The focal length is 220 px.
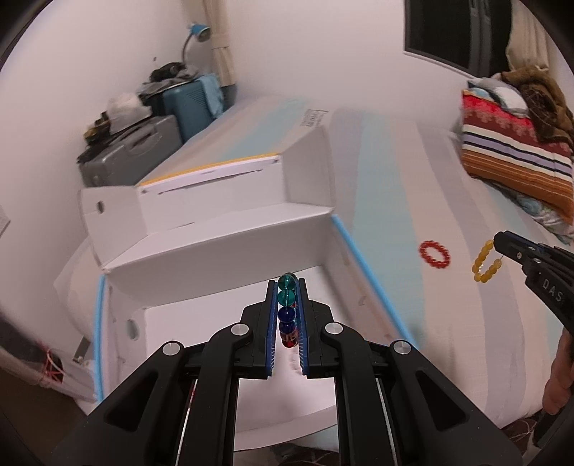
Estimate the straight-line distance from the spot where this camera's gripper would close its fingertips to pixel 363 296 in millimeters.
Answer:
161

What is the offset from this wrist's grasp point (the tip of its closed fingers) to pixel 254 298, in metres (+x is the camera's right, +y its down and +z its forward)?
(-0.049, 0.065, 0.207)

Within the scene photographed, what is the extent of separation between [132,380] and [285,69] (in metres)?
1.356

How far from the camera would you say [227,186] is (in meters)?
0.470

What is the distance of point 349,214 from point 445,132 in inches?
38.49

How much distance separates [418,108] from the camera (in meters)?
0.909

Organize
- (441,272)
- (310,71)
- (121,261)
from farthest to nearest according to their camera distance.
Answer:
1. (310,71)
2. (441,272)
3. (121,261)

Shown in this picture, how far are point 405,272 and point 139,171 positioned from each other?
91.3cm

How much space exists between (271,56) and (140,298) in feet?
4.248

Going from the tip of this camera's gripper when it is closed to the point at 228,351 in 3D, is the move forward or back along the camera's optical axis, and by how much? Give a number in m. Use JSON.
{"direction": "back", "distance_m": 0.068}

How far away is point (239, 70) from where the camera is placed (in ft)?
3.369

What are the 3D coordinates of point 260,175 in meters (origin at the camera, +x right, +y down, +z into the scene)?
(-0.057, -0.135, 0.484)

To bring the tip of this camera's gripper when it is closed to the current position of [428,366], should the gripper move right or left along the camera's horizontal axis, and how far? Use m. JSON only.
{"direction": "right", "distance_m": 0.045}

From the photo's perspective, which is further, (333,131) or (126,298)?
(333,131)

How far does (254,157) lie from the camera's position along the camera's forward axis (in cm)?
47.5

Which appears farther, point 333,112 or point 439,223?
point 333,112

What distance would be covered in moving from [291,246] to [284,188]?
224mm

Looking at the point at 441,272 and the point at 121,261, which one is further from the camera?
the point at 441,272

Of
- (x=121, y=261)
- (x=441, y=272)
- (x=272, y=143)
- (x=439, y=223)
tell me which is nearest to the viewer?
(x=121, y=261)

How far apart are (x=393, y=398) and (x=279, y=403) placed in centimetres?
25.2

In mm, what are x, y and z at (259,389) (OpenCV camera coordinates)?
(-35, 207, 242)

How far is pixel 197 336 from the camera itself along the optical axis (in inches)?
11.45

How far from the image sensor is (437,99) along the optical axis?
82.4 centimetres

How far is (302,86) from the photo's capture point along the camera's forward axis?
1038 millimetres

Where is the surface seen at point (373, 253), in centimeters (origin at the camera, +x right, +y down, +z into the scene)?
(16.8, 3.4, 39.8)

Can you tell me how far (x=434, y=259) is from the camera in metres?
0.376

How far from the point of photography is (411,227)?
45.2 centimetres
